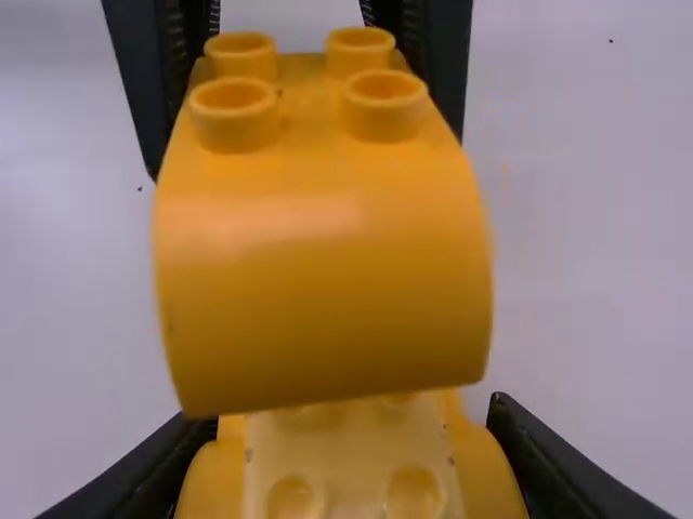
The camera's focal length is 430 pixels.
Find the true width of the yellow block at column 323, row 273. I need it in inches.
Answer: about 1.3 inches
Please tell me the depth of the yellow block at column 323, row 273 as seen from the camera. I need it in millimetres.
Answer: about 42 millimetres
